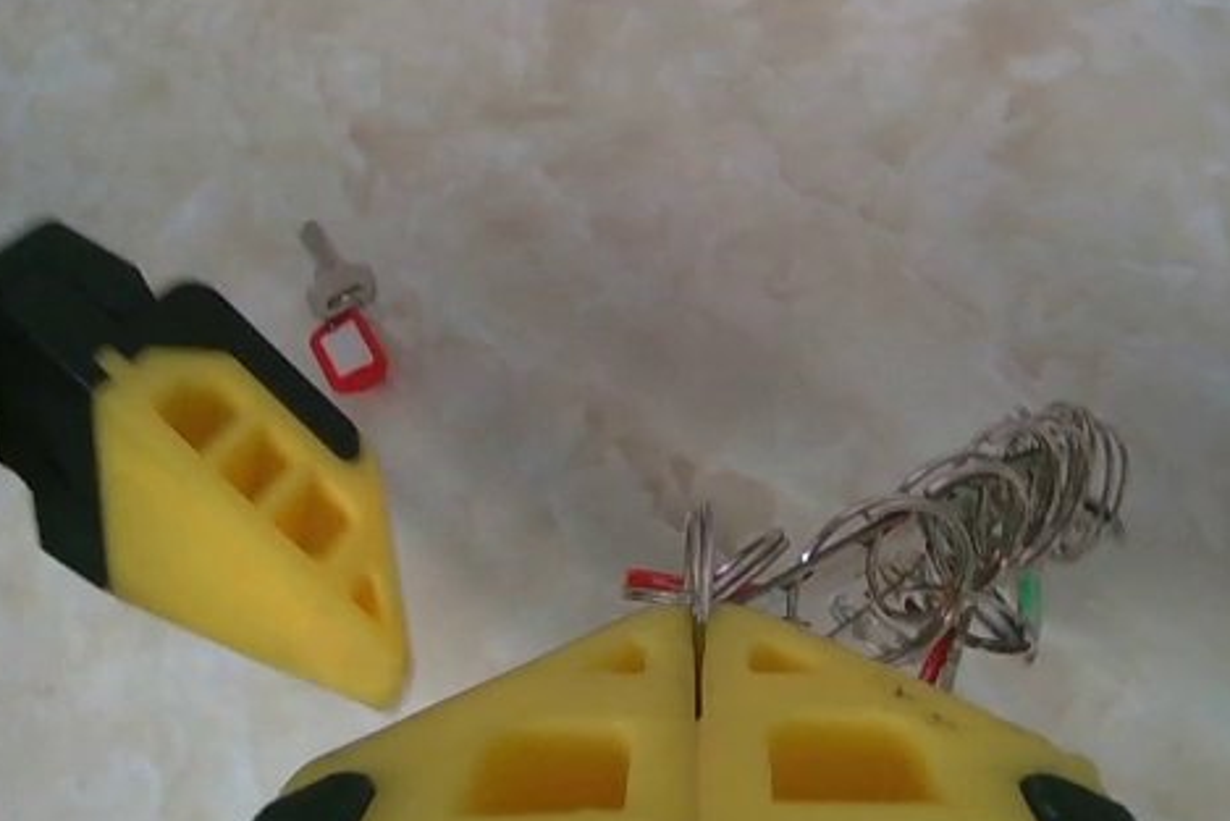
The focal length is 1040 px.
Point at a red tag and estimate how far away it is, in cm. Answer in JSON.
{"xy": [347, 350], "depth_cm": 37.9}
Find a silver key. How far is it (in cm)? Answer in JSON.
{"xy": [342, 287], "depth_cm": 40.1}
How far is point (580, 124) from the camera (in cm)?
42.0
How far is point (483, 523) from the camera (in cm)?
34.1
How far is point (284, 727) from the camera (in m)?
0.320
